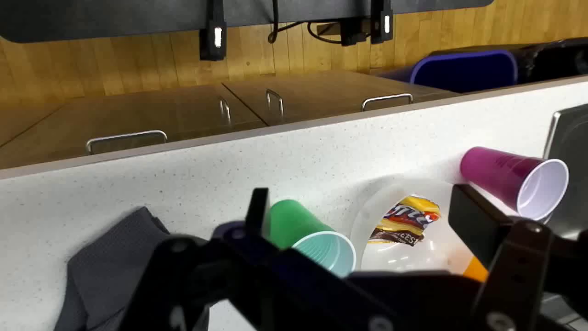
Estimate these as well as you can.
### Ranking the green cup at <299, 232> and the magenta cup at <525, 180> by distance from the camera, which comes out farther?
magenta cup

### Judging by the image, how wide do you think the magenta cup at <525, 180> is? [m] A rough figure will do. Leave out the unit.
0.08

